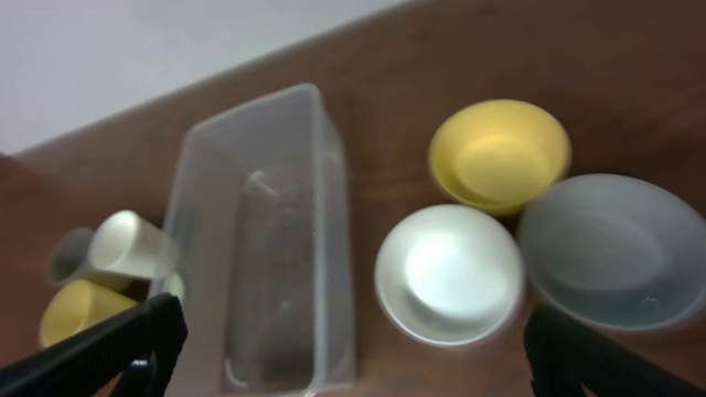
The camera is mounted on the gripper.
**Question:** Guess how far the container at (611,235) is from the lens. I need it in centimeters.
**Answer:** 29.8 cm

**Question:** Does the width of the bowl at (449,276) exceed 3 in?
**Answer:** yep

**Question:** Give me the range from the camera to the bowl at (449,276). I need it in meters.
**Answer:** 0.337 m

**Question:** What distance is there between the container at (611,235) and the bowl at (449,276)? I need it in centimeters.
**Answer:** 13.9 cm

